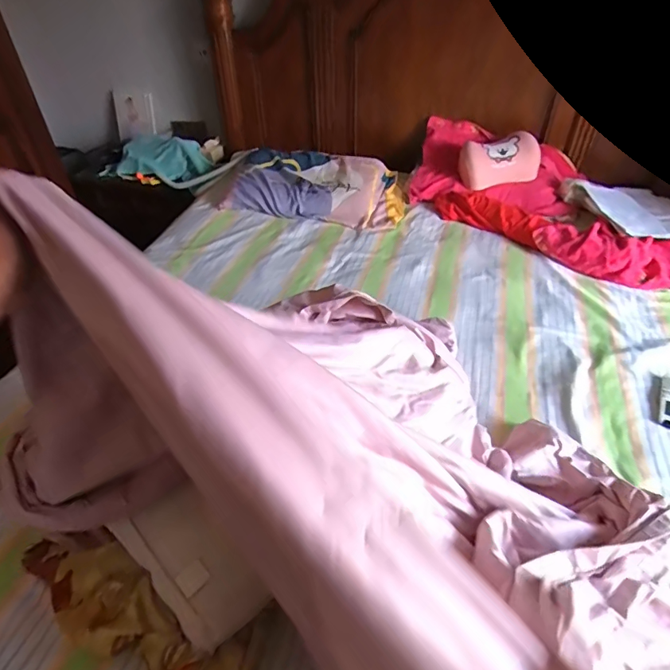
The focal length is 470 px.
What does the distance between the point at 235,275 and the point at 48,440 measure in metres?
0.95

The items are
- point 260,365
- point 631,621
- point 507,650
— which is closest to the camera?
point 507,650

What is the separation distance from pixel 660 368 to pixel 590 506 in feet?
1.84

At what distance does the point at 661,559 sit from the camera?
1.873 feet

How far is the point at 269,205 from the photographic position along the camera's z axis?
171.1 cm

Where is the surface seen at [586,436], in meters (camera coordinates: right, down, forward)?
(0.519, 0.209, 0.963)

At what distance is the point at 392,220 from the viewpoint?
5.405ft

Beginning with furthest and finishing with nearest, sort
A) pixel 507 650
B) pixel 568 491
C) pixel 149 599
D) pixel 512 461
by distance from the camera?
pixel 512 461 → pixel 568 491 → pixel 149 599 → pixel 507 650

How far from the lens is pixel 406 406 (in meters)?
0.75

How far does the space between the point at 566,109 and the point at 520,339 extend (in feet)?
3.42

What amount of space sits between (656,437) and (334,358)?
28.19 inches

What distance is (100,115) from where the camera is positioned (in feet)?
7.77

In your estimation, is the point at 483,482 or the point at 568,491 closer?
the point at 483,482

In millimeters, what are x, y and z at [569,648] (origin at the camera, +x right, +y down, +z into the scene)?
(177, 237, 354)

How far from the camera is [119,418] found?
556mm

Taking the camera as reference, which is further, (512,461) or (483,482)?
(512,461)

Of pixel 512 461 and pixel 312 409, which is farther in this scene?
pixel 512 461

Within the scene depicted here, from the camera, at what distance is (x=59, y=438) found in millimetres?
548

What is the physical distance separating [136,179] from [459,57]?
4.639ft

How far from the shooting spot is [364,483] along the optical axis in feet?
1.21

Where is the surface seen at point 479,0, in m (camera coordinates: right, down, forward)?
(0.497, -1.153, 1.610)

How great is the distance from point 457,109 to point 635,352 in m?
1.14

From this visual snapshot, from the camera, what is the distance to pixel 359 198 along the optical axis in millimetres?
1669
